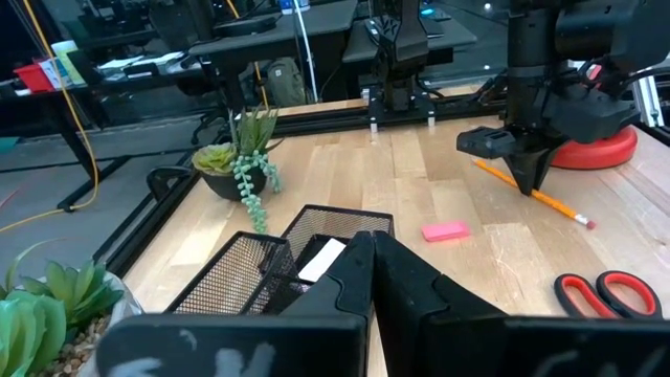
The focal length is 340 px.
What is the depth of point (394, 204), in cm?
44.5
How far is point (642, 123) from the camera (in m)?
0.507
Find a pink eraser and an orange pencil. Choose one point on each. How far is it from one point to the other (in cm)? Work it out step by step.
Pink eraser: pixel (438, 231), depth ≈ 38.2 cm
Orange pencil: pixel (538, 195), depth ≈ 40.7 cm
Difference in the image plane ≈ 13.6 cm
Depth difference = 40.7 − 38.2 = 2.5 cm
Straight-line distance = √(difference in the image plane² + depth difference²) = √(13.6² + 2.5²) = 13.8 cm
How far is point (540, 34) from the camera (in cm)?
32.4
